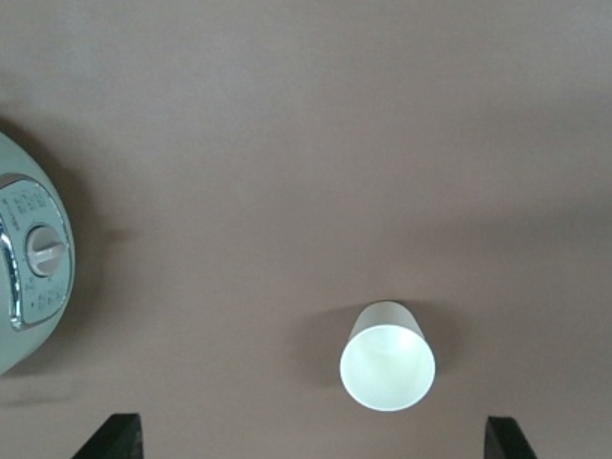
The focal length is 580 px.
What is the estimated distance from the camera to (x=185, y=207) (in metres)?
0.542

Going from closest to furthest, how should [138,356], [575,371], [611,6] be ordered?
[611,6] → [575,371] → [138,356]

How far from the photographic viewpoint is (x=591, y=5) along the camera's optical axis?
0.466 meters

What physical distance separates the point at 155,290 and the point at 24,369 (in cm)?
16.2

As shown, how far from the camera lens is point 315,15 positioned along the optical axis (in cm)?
49.2

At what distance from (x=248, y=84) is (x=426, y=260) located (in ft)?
0.735

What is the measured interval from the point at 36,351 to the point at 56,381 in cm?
3.6

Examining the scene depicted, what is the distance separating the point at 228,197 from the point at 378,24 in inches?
7.90

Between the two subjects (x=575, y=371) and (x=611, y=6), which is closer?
(x=611, y=6)

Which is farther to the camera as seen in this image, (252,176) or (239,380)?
(239,380)

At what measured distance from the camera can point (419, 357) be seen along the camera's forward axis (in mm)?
468

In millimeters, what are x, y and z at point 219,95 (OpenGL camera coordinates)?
(-75, 118, -515)

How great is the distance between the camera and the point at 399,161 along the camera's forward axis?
0.512m

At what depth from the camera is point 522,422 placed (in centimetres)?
55.6

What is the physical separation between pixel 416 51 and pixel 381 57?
0.098 feet

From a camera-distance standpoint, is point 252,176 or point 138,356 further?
point 138,356

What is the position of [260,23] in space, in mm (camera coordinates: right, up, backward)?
(-38, 176, -498)

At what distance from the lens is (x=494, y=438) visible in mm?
138

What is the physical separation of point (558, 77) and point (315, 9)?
21.5 cm

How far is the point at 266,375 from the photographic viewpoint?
57.2cm

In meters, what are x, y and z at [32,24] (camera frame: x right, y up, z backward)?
(-0.236, 0.178, -0.519)

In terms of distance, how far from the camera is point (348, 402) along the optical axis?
1.870 feet

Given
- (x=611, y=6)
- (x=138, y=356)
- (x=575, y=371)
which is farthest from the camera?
(x=138, y=356)
